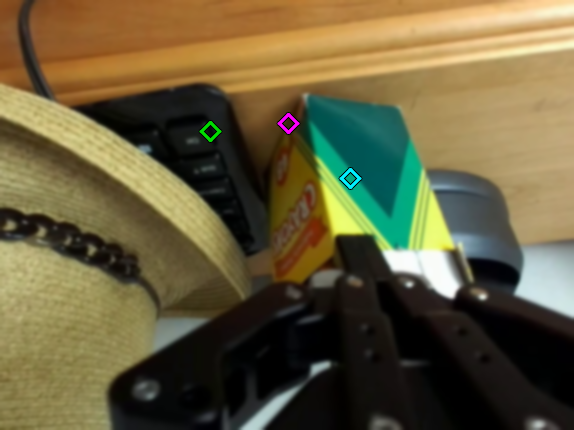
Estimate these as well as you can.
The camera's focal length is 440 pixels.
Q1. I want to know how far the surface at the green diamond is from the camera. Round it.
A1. ~21 cm

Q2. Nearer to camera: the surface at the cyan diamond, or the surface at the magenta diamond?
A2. the surface at the cyan diamond

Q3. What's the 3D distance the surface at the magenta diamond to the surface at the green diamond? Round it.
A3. ~4 cm

